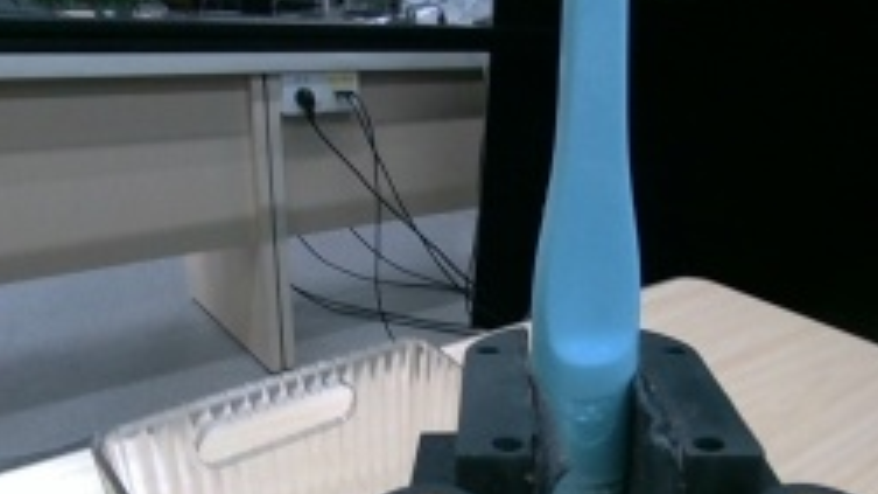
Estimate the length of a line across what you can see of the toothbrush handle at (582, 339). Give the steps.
Real size: about 1.3 cm
Edge pixels: (529, 339), (638, 340)
Size in the image = sqrt((638 - 529)^2 + (340 - 339)^2) = 109 px
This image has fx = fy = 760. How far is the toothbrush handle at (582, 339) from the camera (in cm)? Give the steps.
Depth = focal length * real size / size in the image = 760 * 1.3 / 109 = 9.1 cm
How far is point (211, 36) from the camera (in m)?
0.954
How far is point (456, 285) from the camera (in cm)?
191.0
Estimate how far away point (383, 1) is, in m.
1.880
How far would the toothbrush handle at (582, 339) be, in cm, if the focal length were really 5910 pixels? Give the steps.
Depth = focal length * real size / size in the image = 5910 * 1.3 / 109 = 70.5 cm
